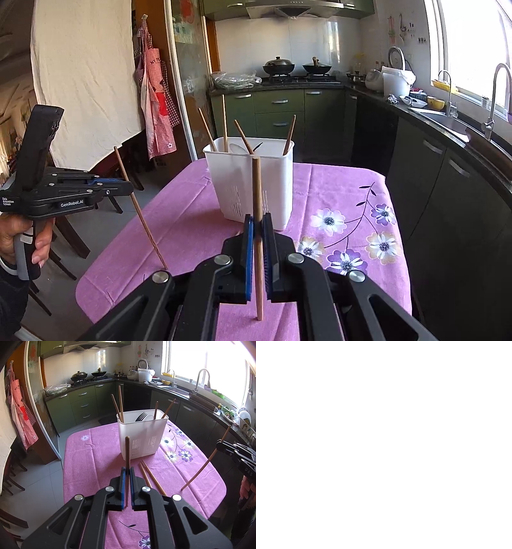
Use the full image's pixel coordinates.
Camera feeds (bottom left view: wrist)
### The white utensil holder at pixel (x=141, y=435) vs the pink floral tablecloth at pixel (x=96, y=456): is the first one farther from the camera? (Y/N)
N

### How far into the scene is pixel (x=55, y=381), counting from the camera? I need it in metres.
~1.226 metres

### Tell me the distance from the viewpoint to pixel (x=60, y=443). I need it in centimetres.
~143.1 centimetres

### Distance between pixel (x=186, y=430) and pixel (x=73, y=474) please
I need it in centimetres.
~102.1 centimetres

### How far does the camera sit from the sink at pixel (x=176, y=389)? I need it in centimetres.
~109.7 centimetres

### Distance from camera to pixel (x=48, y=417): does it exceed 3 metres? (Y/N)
N

